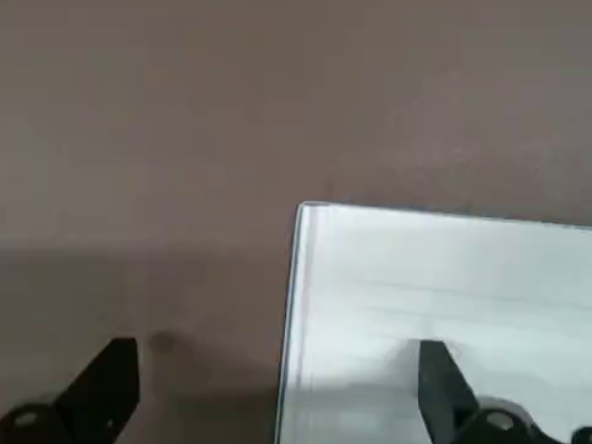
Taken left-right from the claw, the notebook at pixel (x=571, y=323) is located 0.090 meters right.
